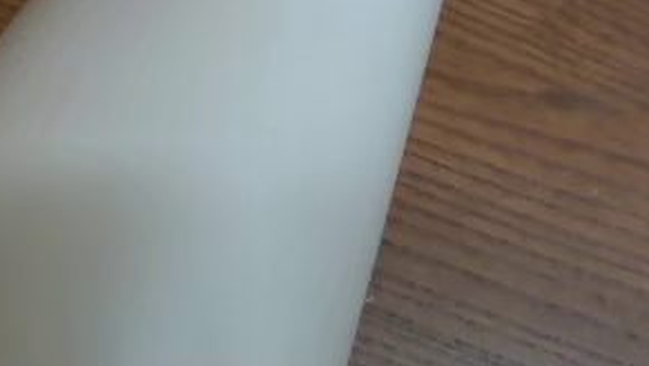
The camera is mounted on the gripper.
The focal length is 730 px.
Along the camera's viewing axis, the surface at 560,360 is 19.1 cm out.
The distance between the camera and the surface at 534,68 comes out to 22.7 cm.
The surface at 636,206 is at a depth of 21.5 cm.
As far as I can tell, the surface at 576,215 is 21.0 cm from the camera.
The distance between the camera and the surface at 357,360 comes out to 17.9 cm.
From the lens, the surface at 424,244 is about 19.6 cm away.
